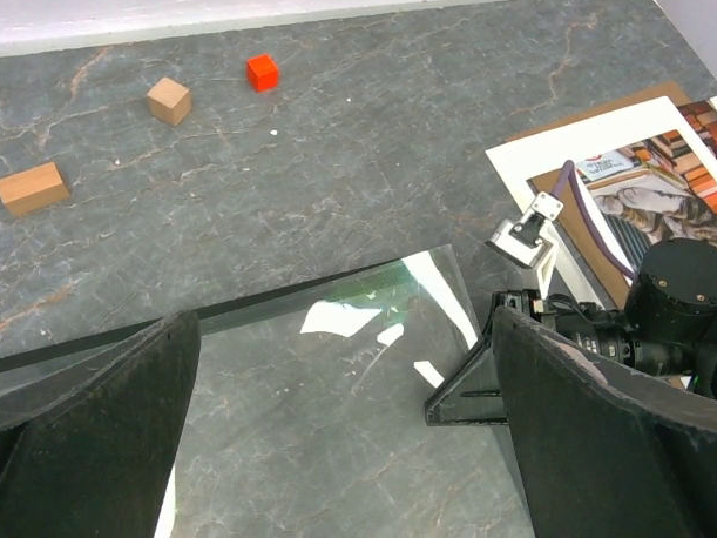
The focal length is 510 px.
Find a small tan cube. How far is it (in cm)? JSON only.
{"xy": [168, 96], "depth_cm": 49.3}
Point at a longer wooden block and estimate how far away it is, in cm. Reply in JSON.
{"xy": [33, 188], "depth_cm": 43.6}
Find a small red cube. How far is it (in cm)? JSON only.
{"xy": [261, 68], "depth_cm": 53.8}
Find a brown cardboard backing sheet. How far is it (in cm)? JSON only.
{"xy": [607, 274], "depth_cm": 54.1}
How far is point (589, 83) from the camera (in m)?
0.657
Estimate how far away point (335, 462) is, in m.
0.415
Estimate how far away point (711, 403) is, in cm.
8.1
